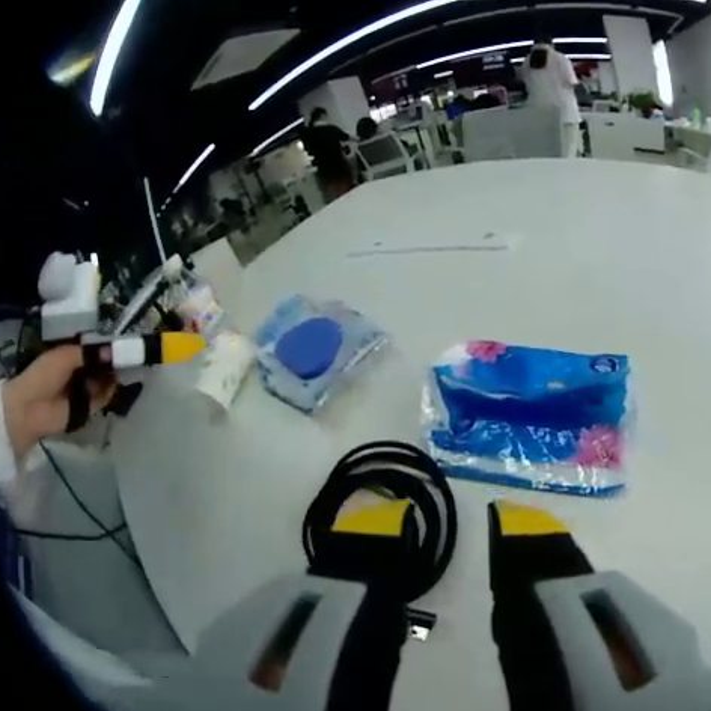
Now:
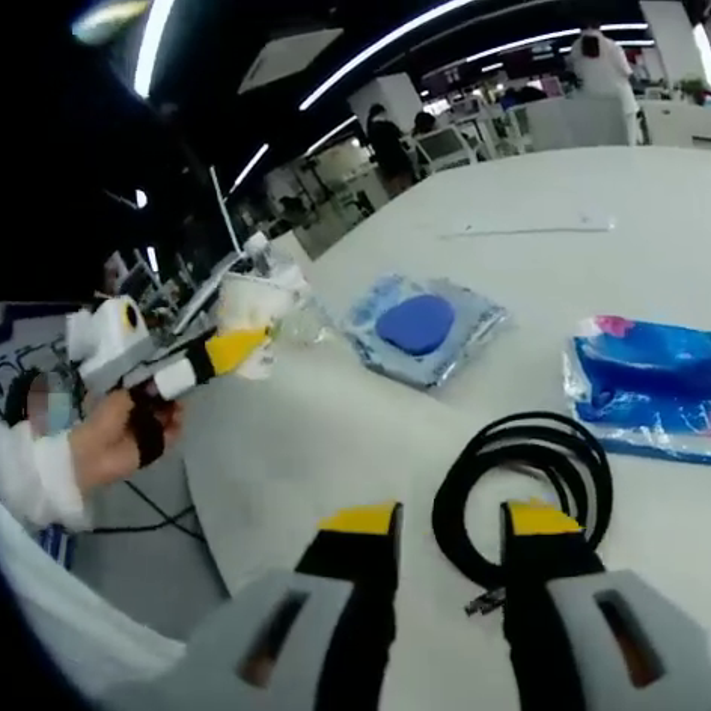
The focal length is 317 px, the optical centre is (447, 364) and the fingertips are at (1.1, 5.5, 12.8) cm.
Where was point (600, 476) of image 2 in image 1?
[450, 504]
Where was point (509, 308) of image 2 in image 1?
[391, 332]
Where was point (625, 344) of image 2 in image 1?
[494, 371]
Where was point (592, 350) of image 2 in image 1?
[451, 379]
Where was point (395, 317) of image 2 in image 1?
[291, 339]
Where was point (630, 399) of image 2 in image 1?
[490, 428]
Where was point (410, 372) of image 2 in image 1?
[297, 396]
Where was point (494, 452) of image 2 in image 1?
[360, 475]
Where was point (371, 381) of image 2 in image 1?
[266, 404]
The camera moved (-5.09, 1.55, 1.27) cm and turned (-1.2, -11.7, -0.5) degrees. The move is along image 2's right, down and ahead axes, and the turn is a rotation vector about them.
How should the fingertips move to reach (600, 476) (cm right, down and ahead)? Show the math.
In image 1: (450, 504)
Lens distortion: too large to triangulate
Estimated depth ≈ 15.8 cm
Right of the camera ≈ 8.8 cm
Down from the camera ≈ 6.4 cm
From the fingertips = (right, down, depth) − fingertips = (8.8, 6.4, 15.8) − (1.1, 5.5, 12.8) = (7.7, 0.9, 3.0) cm
Between the fingers? no
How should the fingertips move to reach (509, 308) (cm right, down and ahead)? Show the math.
In image 1: (391, 332)
Lens distortion: small
With the camera's turn undone = (391, 332) rotated by (1.2, 11.7, 0.5) degrees = (457, 326)
Disparity in x = 457 − 509 = -52 px
Pixels from centre = 457 − 447 = 10 px
Depth = (focal length × move right − pixels from centre × move ahead) ÷ disparity = (317 × (-5.09) − 10 × 1.27) ÷ (-52) = (-1613.53 − 12.7) ÷ (-52) = -1626.23 ÷ (-52) = 31.3 cm
Right of the camera ≈ 6.3 cm
Down from the camera ≈ -5.8 cm
From the fingertips = (right, down, depth) − fingertips = (6.3, -5.8, 31.3) − (1.1, 5.5, 12.8) = (5.2, -11.3, 18.5) cm
Between the fingers? no
